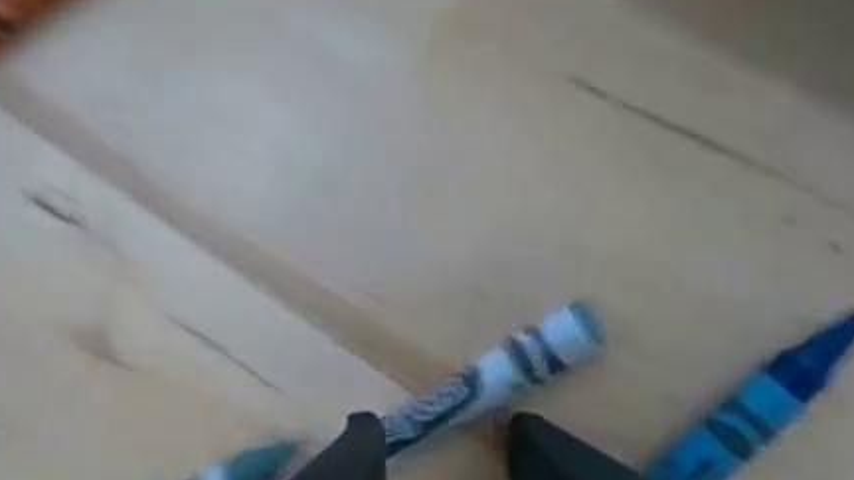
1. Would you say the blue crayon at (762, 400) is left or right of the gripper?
Right.
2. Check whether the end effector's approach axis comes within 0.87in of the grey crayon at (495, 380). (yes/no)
Yes.
